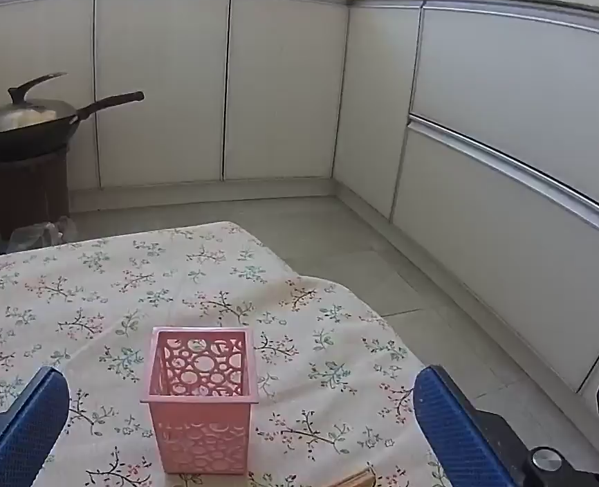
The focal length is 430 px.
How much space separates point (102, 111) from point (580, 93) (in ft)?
3.978

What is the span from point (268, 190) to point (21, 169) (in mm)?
841

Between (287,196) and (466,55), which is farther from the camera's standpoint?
(287,196)

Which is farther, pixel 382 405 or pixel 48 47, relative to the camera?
pixel 48 47

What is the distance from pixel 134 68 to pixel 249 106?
382 mm

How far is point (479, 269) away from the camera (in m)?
0.922

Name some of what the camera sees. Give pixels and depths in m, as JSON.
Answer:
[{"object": "pink perforated holder", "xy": [201, 402], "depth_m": 0.256}, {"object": "floral tablecloth", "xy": [78, 307], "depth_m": 0.452}, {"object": "dark bin", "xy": [30, 162], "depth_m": 0.856}]

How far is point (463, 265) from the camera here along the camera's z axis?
973 millimetres

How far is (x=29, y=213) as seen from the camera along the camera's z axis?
0.926m

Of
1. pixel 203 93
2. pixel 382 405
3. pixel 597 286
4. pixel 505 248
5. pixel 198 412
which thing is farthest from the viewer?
pixel 203 93

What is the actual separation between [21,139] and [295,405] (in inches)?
33.62

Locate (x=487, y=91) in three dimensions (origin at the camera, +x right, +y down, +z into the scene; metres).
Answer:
(0.416, -0.326, 0.825)

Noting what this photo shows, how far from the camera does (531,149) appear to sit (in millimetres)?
743

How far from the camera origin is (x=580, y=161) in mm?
637

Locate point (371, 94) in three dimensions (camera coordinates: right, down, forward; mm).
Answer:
(230, -454, 1244)

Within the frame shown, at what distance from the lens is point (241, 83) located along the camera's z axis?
4.143ft

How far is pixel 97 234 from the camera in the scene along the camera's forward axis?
1165mm

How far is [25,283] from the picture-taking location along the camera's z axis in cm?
47.6
